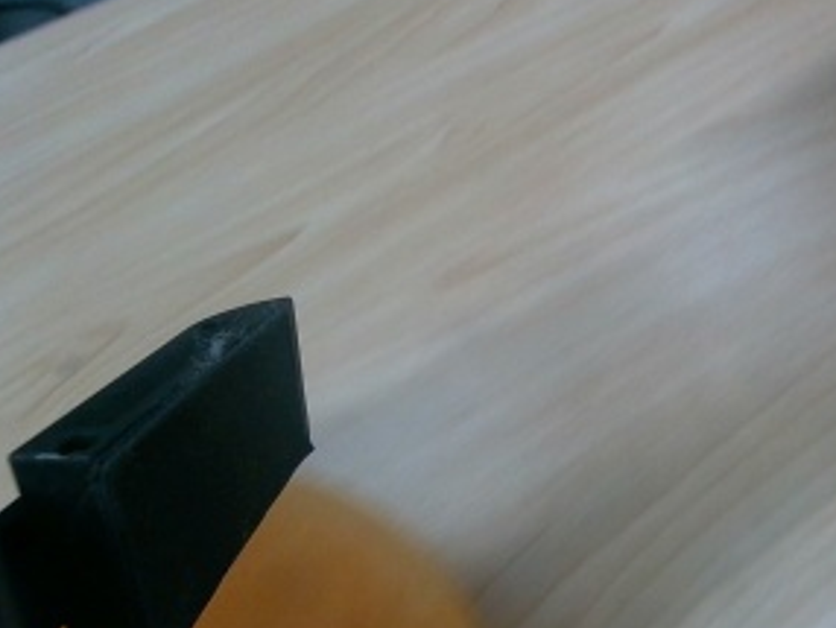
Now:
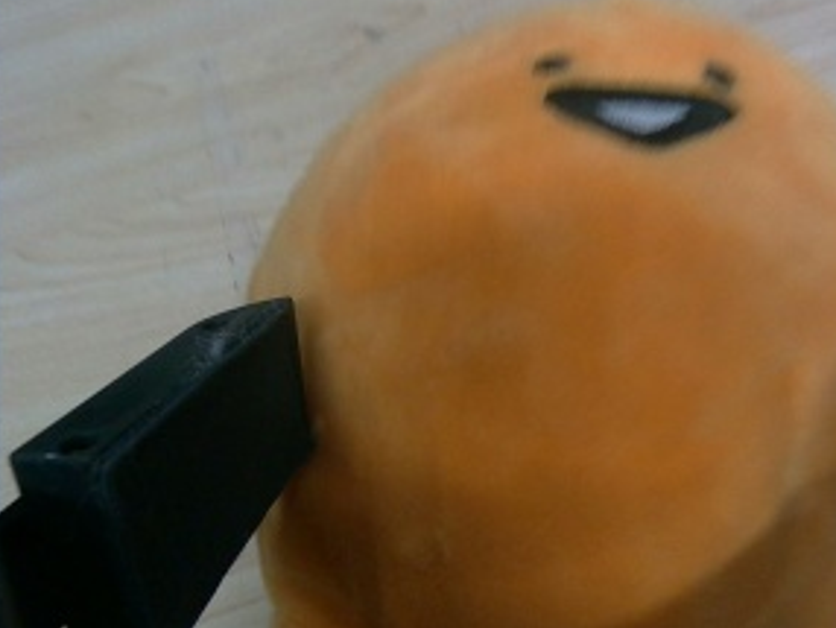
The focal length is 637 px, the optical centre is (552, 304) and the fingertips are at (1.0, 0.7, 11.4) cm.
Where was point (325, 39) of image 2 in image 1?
[19, 381]
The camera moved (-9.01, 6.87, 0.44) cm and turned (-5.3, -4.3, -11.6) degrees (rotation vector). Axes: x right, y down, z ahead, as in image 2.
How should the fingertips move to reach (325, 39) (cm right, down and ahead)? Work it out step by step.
Same point in image 1: (19, 381)
Lens distortion: small
Corrected for the turn = (19, 381) rotated by (5.3, 4.3, 11.6) degrees = (97, 222)
Parallax in x = 97 − 325 = -228 px
Pixels from centre = 97 − 552 = -455 px
Depth = (focal length × move right − pixels from centre × move ahead) ÷ parallax = (637 × (-9.01) − (-455) × 0.44) ÷ (-228) = (-5739.37 − (-200.2)) ÷ (-228) = -5539.17 ÷ (-228) = 24.3 cm
Right of the camera = (x − centre x) × depth ÷ focal length = (325 − 552) × 24.3 ÷ 637 = -8.7 cm
Down from the camera = (y − centre y) × depth ÷ focal length = (39 − 304) × 24.3 ÷ 637 = -10.1 cm
From the fingertips = (right, down, depth) − fingertips = (-8.7, -10.1, 24.3) − (1.0, 0.7, 11.4) = (-9.7, -10.8, 12.9) cm
Between the fingers? no
